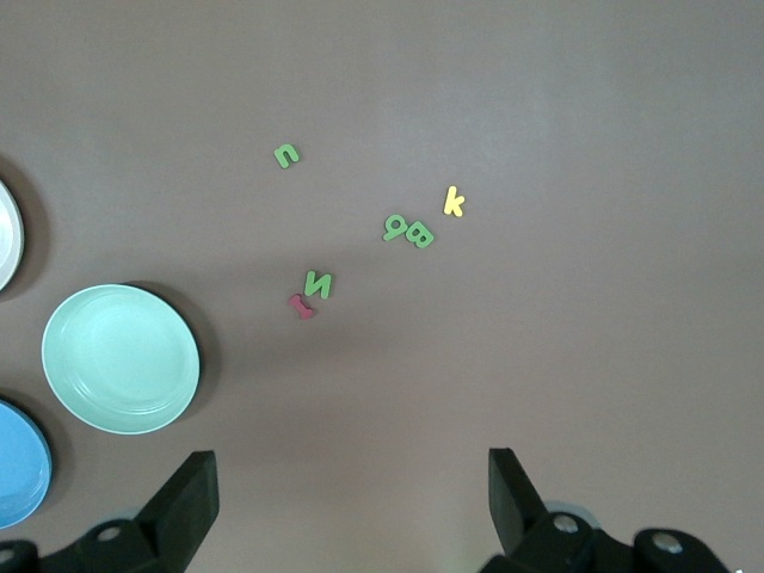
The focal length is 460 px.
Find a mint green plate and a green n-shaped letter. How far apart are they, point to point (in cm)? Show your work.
Mint green plate: pixel (121, 352), depth ≈ 59.5 cm
Green n-shaped letter: pixel (325, 283), depth ≈ 57.7 cm
Difference in the image plane ≈ 28.3 cm
Depth difference = 59.5 - 57.7 = 1.8 cm
Total distance = √(difference in the image plane² + depth difference²) = √(28.3² + 1.8²) = 28.4 cm
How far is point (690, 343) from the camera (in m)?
0.59
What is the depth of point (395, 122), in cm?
54.3
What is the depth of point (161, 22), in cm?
52.5
